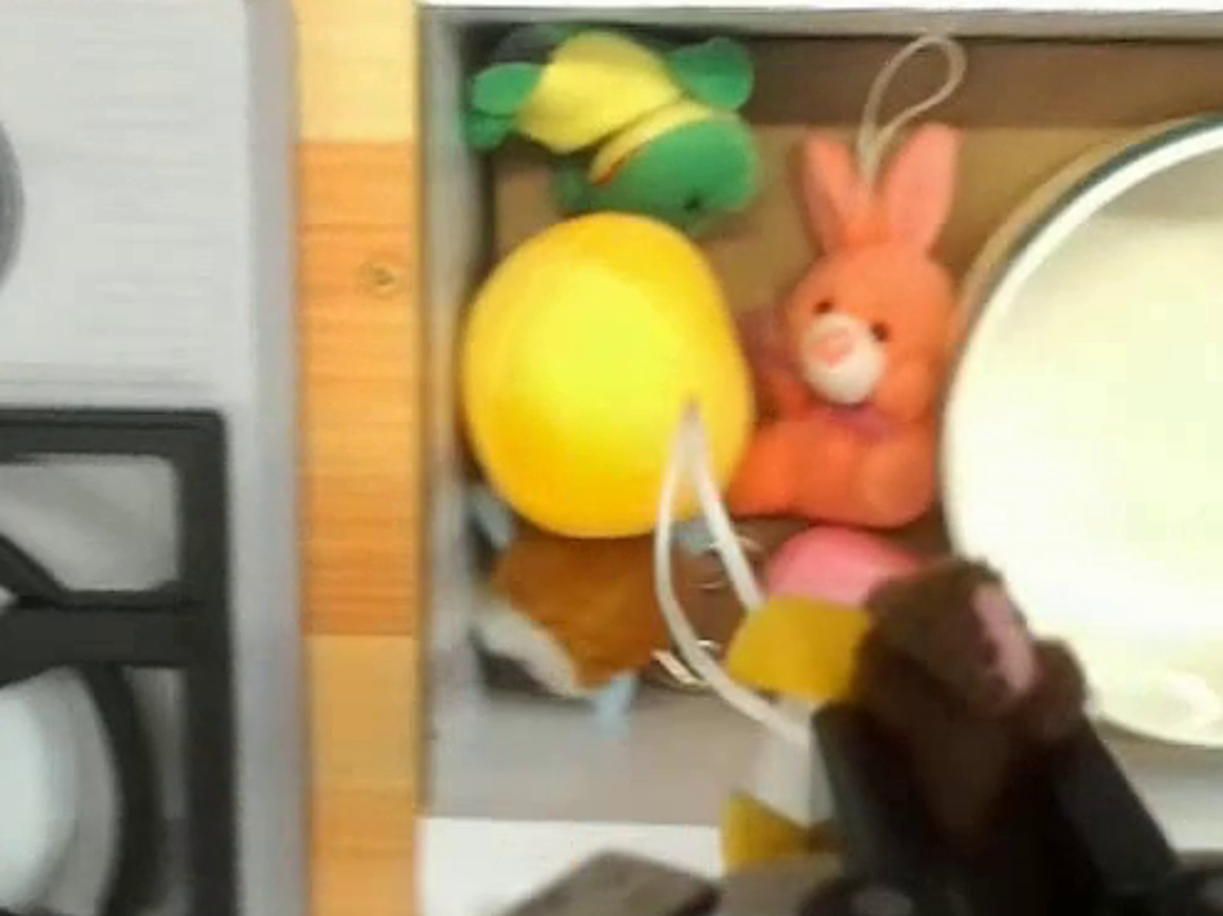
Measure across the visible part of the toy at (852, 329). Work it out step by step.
Real size ≈ 7.4 cm
Edges: (828, 521), (870, 186)
Apparent size = √((870 − 828)² + (521 − 186)²) = 338 px
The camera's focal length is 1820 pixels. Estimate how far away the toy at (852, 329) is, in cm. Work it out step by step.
Depth = focal length × real size / apparent size = 1820 × 7.4 / 338 = 39.8 cm
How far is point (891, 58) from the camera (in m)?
0.396
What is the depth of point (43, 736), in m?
0.321
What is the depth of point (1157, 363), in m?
0.393
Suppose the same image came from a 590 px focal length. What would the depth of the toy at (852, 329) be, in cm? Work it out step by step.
Depth = focal length × real size / apparent size = 590 × 7.4 / 338 = 12.9 cm
